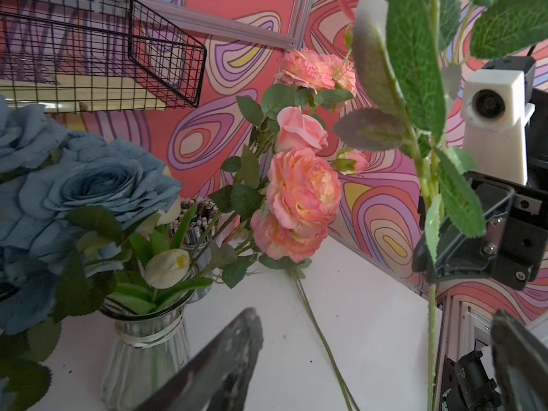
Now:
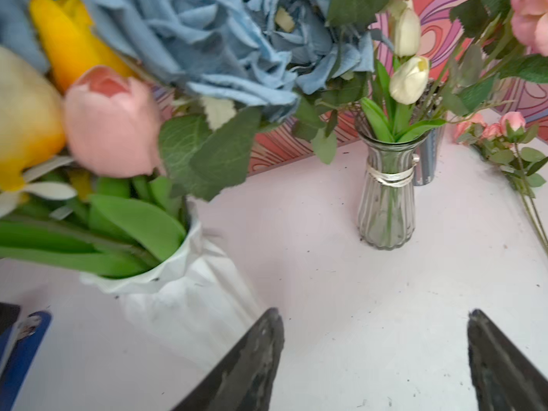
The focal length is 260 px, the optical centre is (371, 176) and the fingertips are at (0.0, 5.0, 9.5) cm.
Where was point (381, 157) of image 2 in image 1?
[138, 324]
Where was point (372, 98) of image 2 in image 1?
[123, 282]
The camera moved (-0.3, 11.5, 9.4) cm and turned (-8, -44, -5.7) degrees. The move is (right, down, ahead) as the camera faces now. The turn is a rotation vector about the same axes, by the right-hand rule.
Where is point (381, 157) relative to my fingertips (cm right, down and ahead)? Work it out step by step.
Match in image 1: (138, 324)
Lens distortion: small, but non-square pixels can throw off triangulation
Estimated depth ~ 32.6 cm
Right of the camera ~ 1.3 cm
Down from the camera ~ -2.2 cm
From the fingertips = (right, down, depth) - fingertips = (1.3, -2.2, 32.6) - (0.0, 5.0, 9.5) = (1.3, -7.2, 23.1) cm
Between the fingers? no
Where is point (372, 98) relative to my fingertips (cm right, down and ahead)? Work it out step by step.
Match in image 1: (123, 282)
Lens distortion: small, but non-square pixels can throw off triangulation
Estimated depth ~ 28.6 cm
Right of the camera ~ 0.1 cm
Down from the camera ~ -8.1 cm
From the fingertips = (right, down, depth) - fingertips = (0.1, -8.1, 28.6) - (0.0, 5.0, 9.5) = (0.1, -13.1, 19.1) cm
Between the fingers? no
